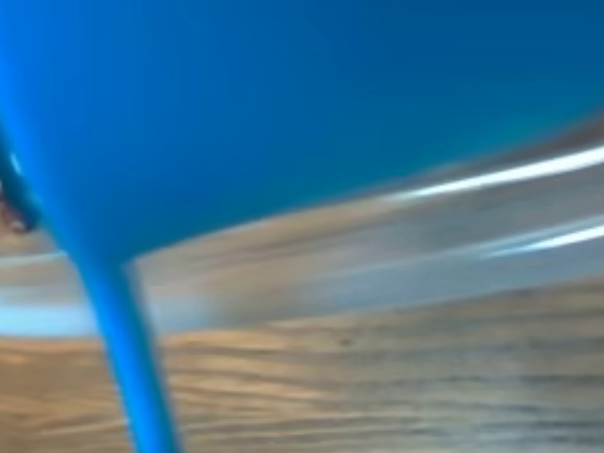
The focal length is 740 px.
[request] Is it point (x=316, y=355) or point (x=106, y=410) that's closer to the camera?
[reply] point (x=316, y=355)
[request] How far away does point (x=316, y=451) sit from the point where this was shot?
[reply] approx. 18.1cm
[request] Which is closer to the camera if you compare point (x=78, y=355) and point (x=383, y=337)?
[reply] point (x=383, y=337)
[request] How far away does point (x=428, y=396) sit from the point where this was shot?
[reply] approx. 16.4cm
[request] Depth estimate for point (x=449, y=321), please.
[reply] approx. 15.6cm
